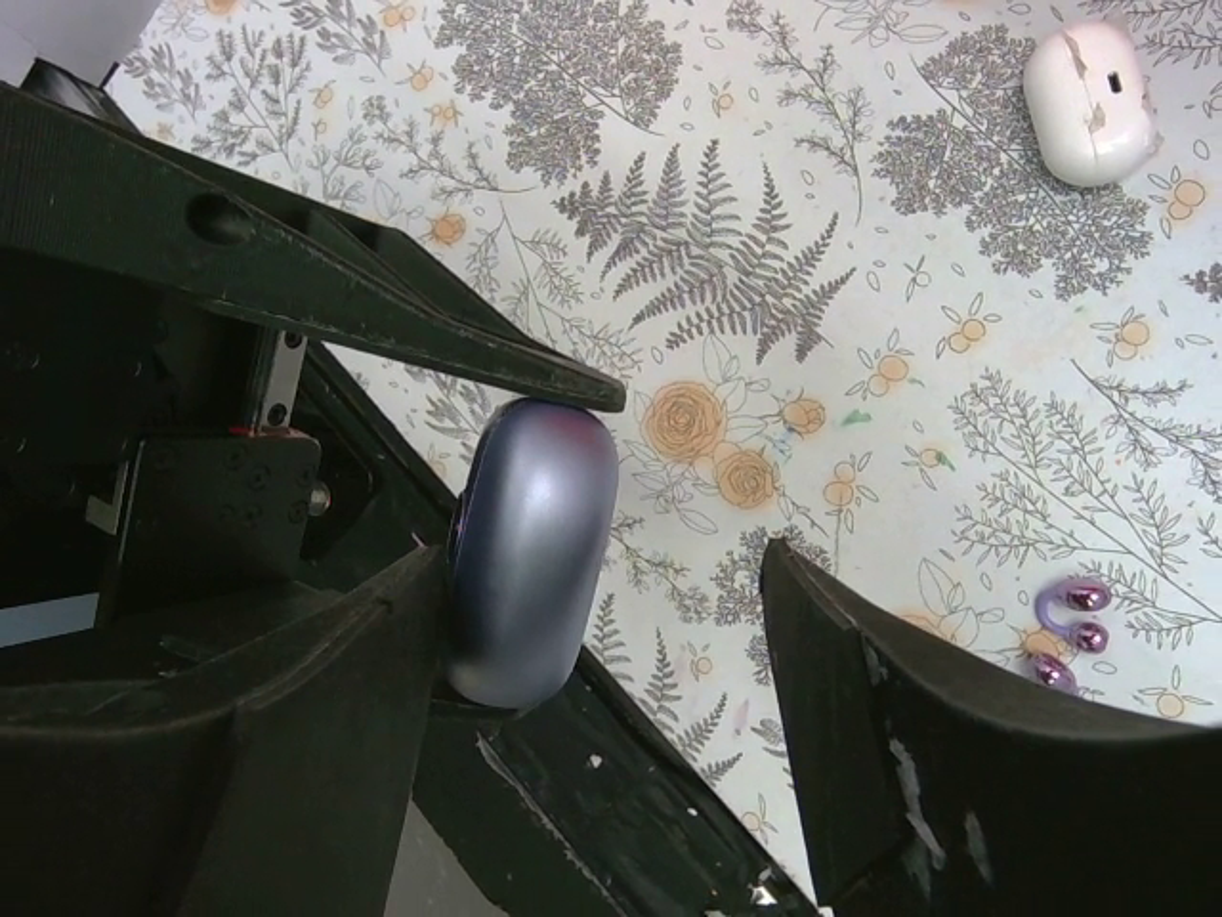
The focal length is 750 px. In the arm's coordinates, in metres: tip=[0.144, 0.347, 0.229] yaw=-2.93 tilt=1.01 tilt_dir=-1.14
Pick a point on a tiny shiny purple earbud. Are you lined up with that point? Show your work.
Tiny shiny purple earbud: pixel (1089, 597)
Where the gripper would land if lowered vertically: (604, 563)
Error right in the picture ≈ 0.128 m
Error up in the picture ≈ -0.018 m
Picture right, in the arm's axes = (cos(yaw), sin(yaw)) = (cos(-2.93), sin(-2.93)) = (-0.978, -0.210)
Picture up, in the arm's axes = (-sin(yaw), cos(yaw)) = (0.210, -0.978)
Move = error right × picture right + error up × picture up = 0.128 × (-0.978, -0.210) + (-0.018) × (0.210, -0.978) = (-0.129, -0.009) m
Goal = tip + move = (0.144, 0.347) + (-0.129, -0.009) = (0.015, 0.338) m
Length of the move = √((-0.129)² + (-0.009)²) = 0.129 m
Lined up (within 0.02 m)? 0.129 ≥ 0.02, so no
